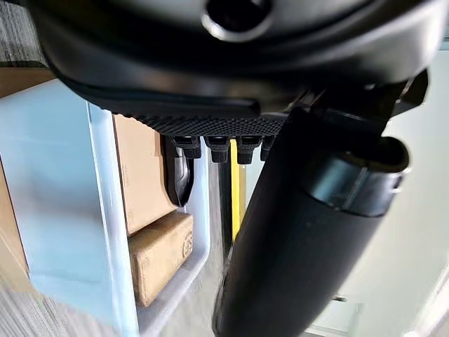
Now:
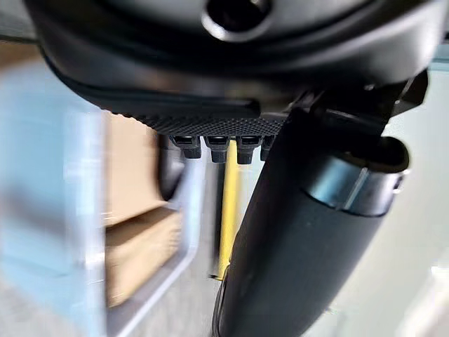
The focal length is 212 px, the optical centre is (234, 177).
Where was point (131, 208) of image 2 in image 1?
[148, 214]
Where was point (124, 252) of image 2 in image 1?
[146, 257]
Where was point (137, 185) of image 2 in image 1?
[151, 193]
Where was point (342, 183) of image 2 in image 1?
on the gripper
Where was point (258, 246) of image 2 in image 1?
on the gripper
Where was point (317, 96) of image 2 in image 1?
on the gripper
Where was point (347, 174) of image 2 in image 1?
on the gripper
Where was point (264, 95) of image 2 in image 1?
on the gripper
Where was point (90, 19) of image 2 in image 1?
on the gripper
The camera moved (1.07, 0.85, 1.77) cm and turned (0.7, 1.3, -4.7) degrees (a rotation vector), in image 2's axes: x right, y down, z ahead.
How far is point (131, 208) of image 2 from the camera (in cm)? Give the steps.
Same point in image 1: (148, 214)
Lens distortion: small
With the camera's turn undone = (148, 214) rotated by (-0.7, -1.3, 4.7) degrees = (139, 210)
Shift in x = 139 − 131 = 8 px, too small to triangulate
Estimated depth ≈ 51.8 cm
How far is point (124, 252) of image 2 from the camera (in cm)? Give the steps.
Same point in image 1: (146, 257)
Lens distortion: small
With the camera's turn undone = (146, 257) rotated by (-0.7, -1.3, 4.7) degrees = (133, 253)
Shift in x = 133 − 124 = 9 px, too small to triangulate
Estimated depth ≈ 46.1 cm
